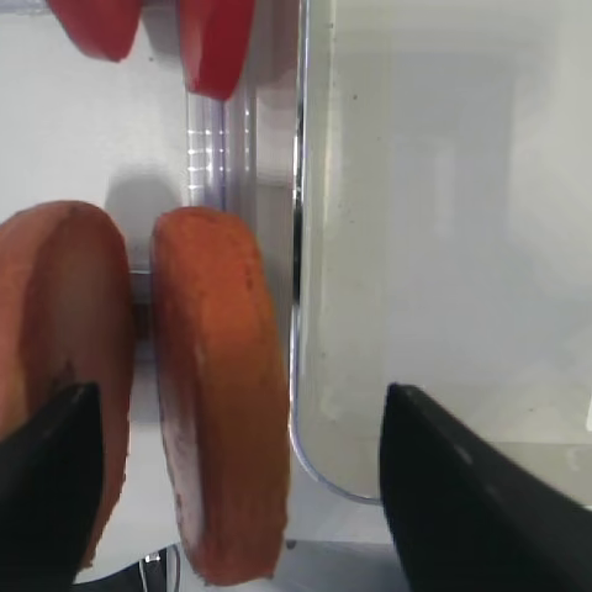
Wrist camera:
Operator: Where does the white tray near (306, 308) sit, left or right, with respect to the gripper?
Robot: Right
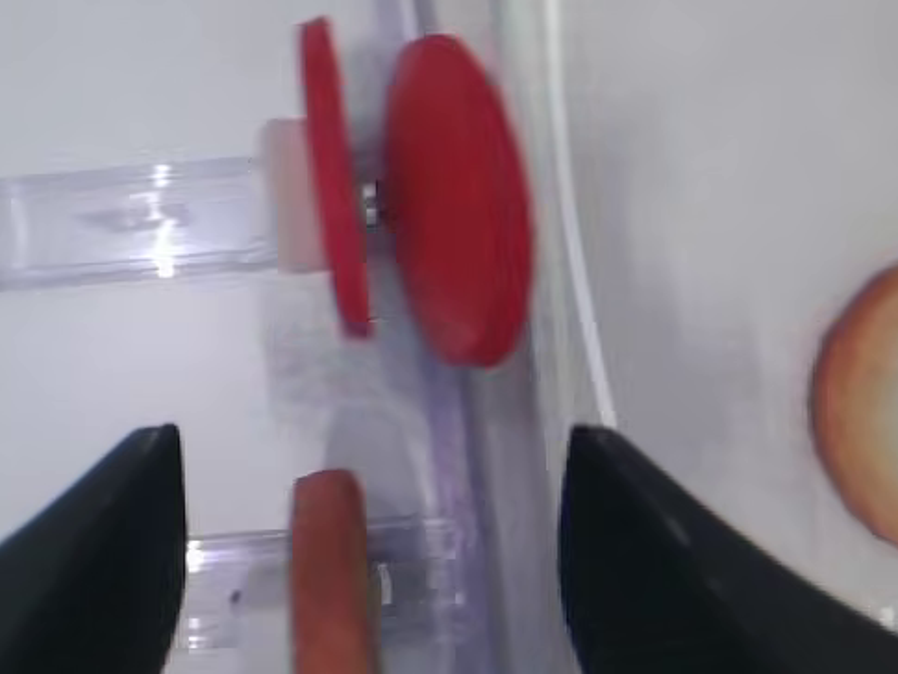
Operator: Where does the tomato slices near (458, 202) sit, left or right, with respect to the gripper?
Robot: Right
